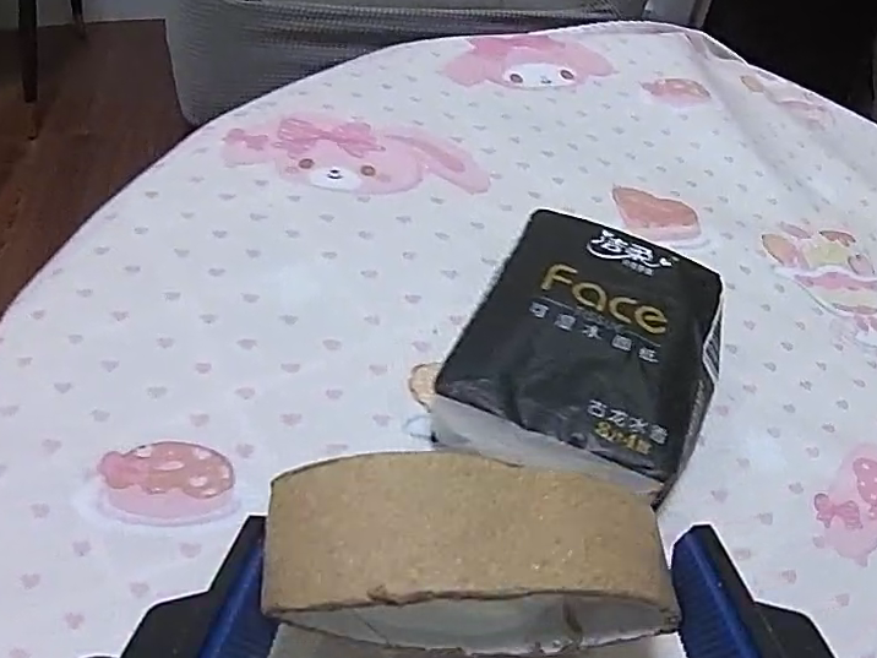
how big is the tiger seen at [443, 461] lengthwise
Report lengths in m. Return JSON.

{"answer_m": null}

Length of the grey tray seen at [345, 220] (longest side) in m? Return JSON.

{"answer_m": null}

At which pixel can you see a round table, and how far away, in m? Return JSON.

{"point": [289, 315], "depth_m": 0.18}

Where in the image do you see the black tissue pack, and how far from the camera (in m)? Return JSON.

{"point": [589, 346], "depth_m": 0.16}

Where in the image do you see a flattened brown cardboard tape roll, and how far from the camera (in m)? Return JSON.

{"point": [463, 542], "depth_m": 0.10}

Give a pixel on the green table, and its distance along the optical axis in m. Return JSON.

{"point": null, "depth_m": null}

